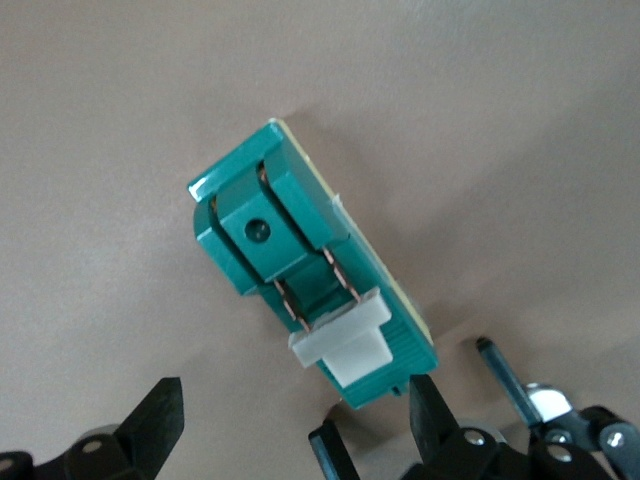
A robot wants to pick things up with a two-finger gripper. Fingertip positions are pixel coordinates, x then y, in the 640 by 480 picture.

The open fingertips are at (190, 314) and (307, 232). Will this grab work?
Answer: No

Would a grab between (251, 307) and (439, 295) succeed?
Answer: Yes

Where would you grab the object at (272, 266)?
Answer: [[260, 312], [387, 230]]

